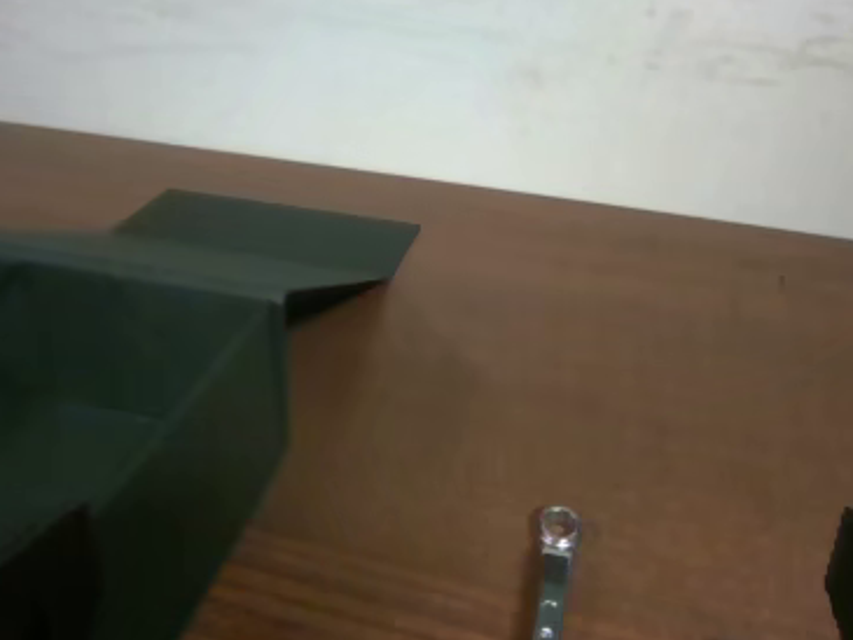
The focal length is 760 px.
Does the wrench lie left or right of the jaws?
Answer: Right.
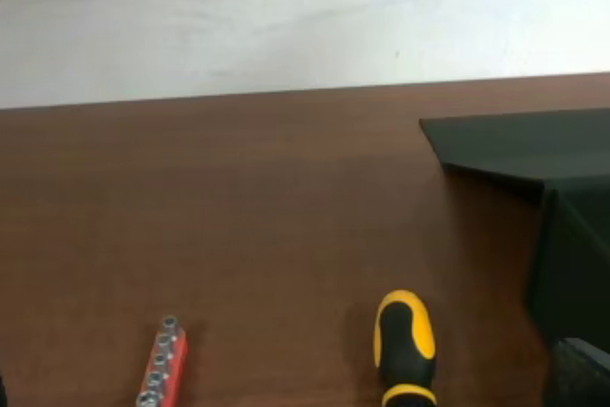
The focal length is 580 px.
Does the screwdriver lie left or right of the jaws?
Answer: Right.
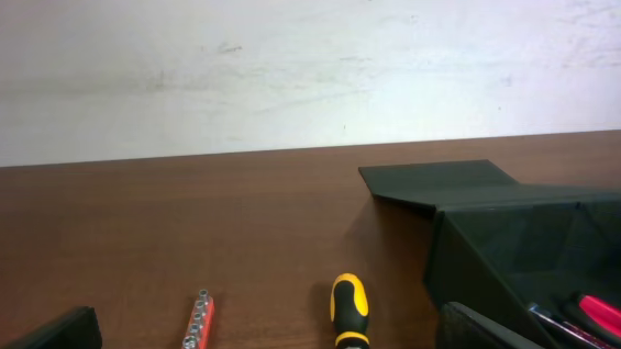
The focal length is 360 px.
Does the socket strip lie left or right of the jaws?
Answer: Left.
